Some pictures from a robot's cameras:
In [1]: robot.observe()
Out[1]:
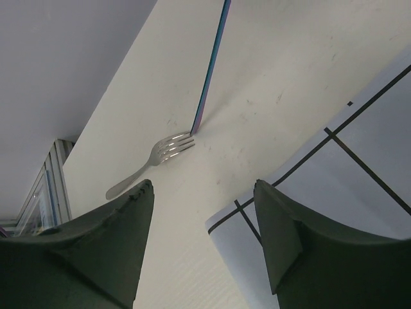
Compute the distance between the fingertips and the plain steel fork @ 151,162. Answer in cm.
14.7 cm.
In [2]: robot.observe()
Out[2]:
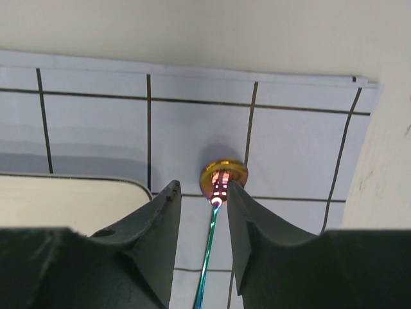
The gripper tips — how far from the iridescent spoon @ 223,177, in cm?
5.0 cm.
